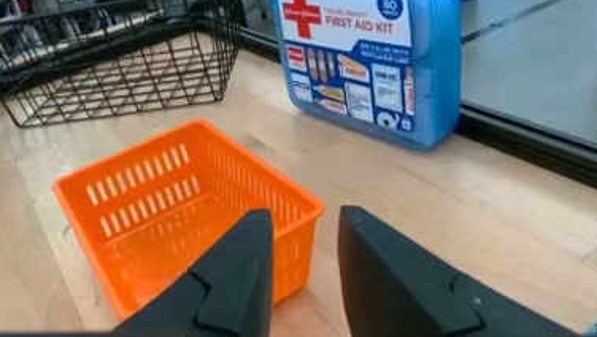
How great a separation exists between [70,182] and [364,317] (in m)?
0.281

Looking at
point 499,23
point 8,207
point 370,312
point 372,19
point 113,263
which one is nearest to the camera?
point 370,312

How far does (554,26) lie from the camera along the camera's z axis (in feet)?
8.926

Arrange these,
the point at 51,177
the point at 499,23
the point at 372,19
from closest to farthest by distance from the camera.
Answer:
the point at 372,19, the point at 51,177, the point at 499,23

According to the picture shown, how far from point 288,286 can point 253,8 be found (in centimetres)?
351.5

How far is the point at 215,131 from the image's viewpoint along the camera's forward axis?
348 mm

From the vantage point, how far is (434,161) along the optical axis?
1.246 ft

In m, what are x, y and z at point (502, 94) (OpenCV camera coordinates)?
(0.838, -0.309, 2.191)

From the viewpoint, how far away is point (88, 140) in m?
0.491

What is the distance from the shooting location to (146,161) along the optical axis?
0.347 m

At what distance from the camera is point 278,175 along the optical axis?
296mm

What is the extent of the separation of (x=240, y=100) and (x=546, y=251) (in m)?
0.319

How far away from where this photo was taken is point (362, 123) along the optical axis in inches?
16.34

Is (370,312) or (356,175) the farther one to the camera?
(356,175)

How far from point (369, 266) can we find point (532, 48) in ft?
9.049

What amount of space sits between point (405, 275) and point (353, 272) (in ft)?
0.067

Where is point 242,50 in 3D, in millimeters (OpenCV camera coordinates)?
(-73, -151, 644)

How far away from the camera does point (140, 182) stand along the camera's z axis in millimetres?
348

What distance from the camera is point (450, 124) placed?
1.267 ft

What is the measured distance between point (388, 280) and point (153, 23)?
74.9cm

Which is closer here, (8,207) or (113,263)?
(113,263)

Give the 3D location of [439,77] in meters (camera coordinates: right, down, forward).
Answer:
(0.094, -0.063, 0.356)

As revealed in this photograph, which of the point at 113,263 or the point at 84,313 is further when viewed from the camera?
the point at 113,263
